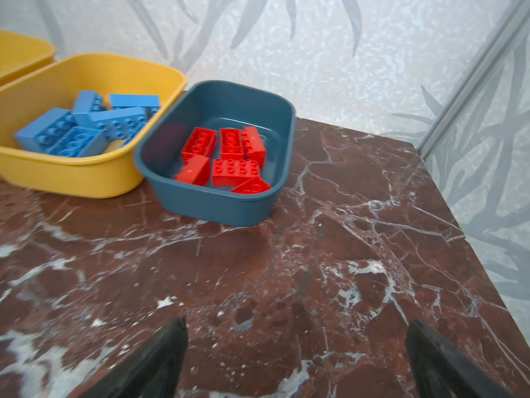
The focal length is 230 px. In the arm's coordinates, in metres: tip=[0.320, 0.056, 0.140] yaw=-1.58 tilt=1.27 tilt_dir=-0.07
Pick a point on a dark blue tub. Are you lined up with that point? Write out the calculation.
Dark blue tub: at (218, 104)
Going straight down, the gripper lands at: (261, 386)
Gap right in the image ≈ -0.111 m
Gap up in the image ≈ 0.364 m
Image right, in the arm's axes = (cos(yaw), sin(yaw)) = (cos(-1.58), sin(-1.58)) = (-0.009, -1.000)
Image up, in the arm's axes = (-sin(yaw), cos(yaw)) = (1.000, -0.009)
Move = gap right · image right + gap up · image up = -0.111 · (-0.009, -1.000) + 0.364 · (1.000, -0.009) = (0.365, 0.108) m
New position = tip + move = (0.320, 0.056) + (0.365, 0.108) = (0.685, 0.164) m
Distance to move = √(0.365² + 0.108²) = 0.381 m
Lined up (within 0.02 m)? 0.381 ≥ 0.02, so no
